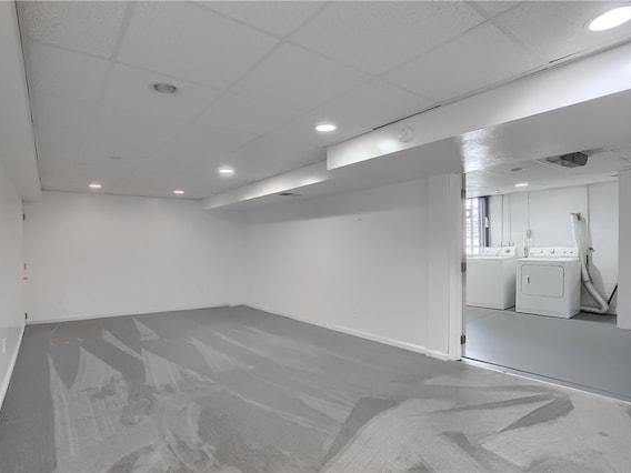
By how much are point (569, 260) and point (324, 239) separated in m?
4.28

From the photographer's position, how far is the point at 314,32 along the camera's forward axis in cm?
172

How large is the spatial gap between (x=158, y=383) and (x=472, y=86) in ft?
11.6

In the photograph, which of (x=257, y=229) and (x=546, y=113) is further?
(x=257, y=229)

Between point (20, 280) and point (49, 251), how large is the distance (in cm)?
102

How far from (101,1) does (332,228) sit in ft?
14.7

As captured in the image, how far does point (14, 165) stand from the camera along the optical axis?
3319 millimetres

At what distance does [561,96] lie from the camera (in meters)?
2.12

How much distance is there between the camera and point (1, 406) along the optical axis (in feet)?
8.92

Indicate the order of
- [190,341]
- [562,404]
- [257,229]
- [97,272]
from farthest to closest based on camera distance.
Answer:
[257,229], [97,272], [190,341], [562,404]

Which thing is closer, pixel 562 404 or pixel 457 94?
pixel 457 94

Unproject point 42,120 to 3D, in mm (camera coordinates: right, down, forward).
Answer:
(-2194, -933, 2761)

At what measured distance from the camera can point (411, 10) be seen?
1573 millimetres

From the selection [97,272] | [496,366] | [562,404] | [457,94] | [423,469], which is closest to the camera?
[423,469]

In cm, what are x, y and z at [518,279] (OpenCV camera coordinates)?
(378, 80, 683)

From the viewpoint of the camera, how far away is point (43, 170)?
4.48 metres

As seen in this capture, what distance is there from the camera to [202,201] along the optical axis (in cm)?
745

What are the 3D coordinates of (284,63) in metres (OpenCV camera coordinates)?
(-0.18, -0.97, 2.00)

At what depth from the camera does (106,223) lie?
645 cm

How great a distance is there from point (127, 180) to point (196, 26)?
4.26 metres

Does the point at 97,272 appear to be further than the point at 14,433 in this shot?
Yes

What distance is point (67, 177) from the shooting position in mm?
4934

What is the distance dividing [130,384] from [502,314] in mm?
5981
